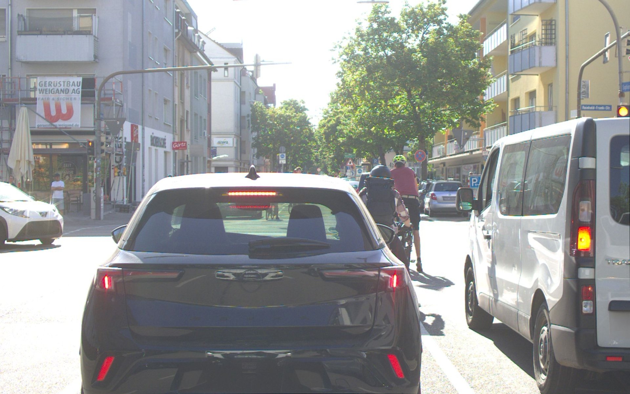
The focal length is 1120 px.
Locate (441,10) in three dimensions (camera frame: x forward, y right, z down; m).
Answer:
(57.13, 6.52, -9.24)

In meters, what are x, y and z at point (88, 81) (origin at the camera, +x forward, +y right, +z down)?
(45.42, -9.06, -4.45)

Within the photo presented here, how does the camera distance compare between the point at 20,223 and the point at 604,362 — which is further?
the point at 20,223

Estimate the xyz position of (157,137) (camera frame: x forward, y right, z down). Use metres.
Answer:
(54.17, -7.50, -2.67)

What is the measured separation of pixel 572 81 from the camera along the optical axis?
156 ft

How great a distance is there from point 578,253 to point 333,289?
2308 millimetres

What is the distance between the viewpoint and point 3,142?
47871 mm

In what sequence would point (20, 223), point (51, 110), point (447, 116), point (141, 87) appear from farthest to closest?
point (447, 116)
point (141, 87)
point (51, 110)
point (20, 223)

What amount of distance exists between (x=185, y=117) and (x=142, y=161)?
2040cm

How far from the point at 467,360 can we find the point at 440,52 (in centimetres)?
4732

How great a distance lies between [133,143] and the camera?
157 feet

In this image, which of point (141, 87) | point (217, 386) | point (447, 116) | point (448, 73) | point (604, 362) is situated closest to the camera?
point (217, 386)

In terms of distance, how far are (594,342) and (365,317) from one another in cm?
219

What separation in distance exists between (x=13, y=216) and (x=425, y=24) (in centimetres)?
3513

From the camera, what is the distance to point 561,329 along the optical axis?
284 inches

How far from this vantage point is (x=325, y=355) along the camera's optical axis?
544cm

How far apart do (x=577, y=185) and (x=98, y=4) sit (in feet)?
140

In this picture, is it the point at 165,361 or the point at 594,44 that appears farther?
the point at 594,44

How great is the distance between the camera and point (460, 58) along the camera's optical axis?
53.9m

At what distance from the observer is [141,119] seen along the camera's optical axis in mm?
49696

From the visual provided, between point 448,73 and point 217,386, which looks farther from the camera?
point 448,73

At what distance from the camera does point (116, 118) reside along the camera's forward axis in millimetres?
40864

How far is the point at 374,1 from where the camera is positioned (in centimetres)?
4760
